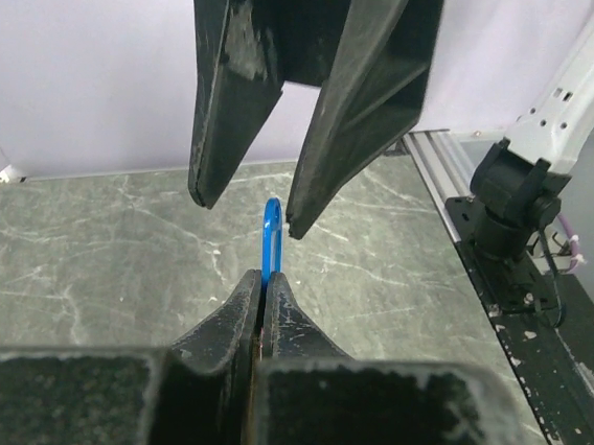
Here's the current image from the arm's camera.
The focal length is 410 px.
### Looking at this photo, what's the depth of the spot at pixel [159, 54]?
62 centimetres.

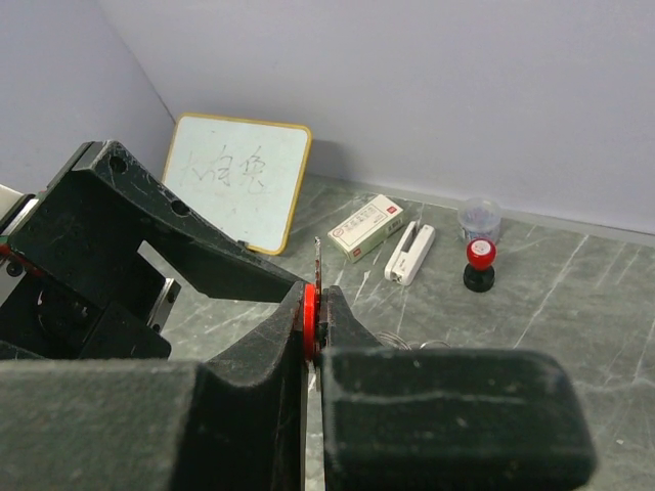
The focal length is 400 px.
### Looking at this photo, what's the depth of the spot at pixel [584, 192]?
56 centimetres.

